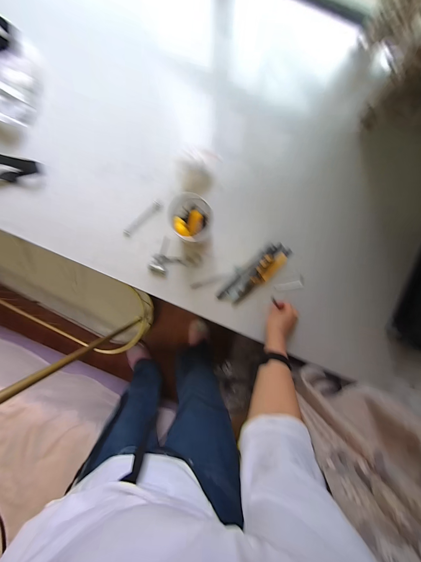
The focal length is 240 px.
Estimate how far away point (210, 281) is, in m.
0.62
